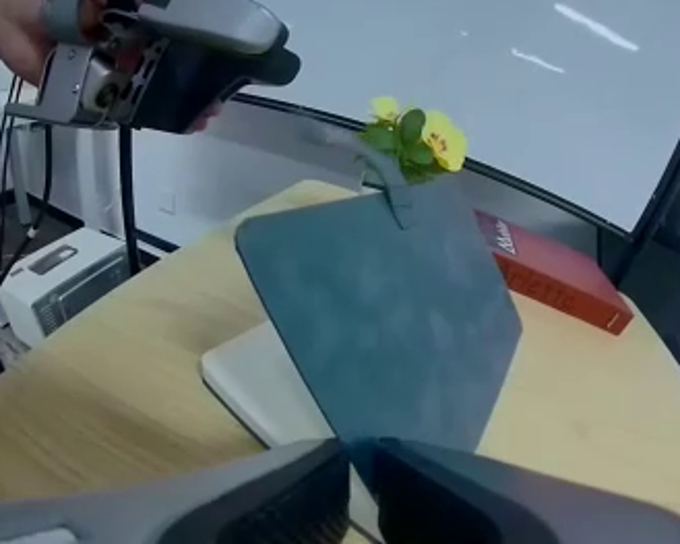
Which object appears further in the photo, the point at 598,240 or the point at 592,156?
the point at 598,240

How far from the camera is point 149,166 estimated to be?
1.098 metres

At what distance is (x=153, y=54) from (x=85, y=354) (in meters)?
0.199

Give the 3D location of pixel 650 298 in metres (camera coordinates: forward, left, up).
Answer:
(0.579, -0.779, -0.060)

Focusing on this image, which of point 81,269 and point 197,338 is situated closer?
point 197,338

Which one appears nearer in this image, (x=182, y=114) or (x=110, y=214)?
(x=182, y=114)

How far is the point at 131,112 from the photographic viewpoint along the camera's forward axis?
19.1 cm

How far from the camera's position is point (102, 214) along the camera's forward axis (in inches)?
50.62

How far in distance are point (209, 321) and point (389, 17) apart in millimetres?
557

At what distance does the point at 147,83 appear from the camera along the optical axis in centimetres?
18.5

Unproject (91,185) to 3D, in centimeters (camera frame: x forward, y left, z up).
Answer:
(116.1, 108.8, 38.7)

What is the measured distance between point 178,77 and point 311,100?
1.369ft

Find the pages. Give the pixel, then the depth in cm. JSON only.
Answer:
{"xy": [251, 377], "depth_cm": 15.9}

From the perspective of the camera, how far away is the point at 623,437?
0.563 feet

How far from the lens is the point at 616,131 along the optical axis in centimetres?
40.3

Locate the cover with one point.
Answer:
(383,300)

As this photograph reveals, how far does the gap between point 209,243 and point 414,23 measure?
0.490 m

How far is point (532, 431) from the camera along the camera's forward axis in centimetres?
17.1

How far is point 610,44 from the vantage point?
348 millimetres
